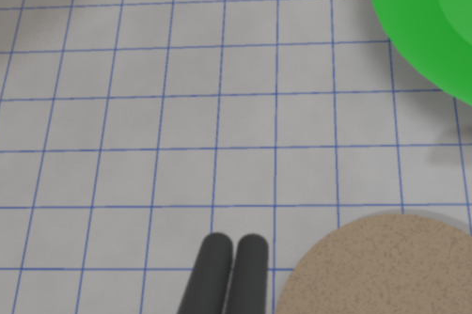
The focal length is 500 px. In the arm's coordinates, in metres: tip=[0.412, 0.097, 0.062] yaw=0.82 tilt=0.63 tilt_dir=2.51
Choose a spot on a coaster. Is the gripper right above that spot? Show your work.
Coaster: pixel (404, 308)
Spot straight below the gripper: (262, 285)
Gap right in the picture ≈ 0.055 m
Gap up in the picture ≈ -0.008 m
Picture right, in the arm's axes = (cos(yaw), sin(yaw)) = (cos(0.82), sin(0.82)) = (0.682, 0.731)
Picture up, in the arm's axes = (-sin(yaw), cos(yaw)) = (-0.731, 0.682)
Move = gap right × picture right + gap up × picture up = 0.055 × (0.682, 0.731) + (-0.008) × (-0.731, 0.682) = (0.043, 0.035) m
New position = tip + move = (0.412, 0.097) + (0.043, 0.035) = (0.455, 0.132) m
Distance to move = √(0.043² + 0.035²) = 0.055 m
Lined up (within 0.02 m)? 0.055 ≥ 0.02, so no
